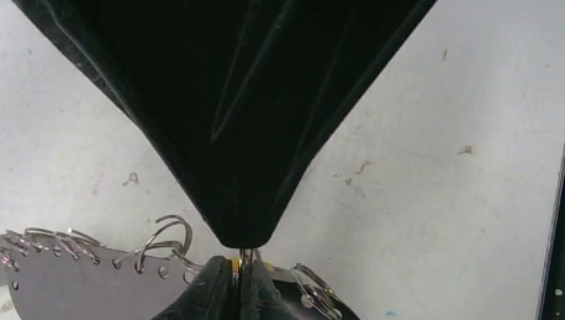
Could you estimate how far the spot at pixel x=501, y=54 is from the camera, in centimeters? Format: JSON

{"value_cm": 25.1}

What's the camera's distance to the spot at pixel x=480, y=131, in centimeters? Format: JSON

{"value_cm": 23.5}

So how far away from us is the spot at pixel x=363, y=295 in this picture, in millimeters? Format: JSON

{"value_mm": 209}

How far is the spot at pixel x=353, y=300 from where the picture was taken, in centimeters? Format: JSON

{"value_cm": 20.8}

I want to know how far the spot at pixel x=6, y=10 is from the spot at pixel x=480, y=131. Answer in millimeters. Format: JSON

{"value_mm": 264}

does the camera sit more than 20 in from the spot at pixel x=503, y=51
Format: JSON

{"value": false}

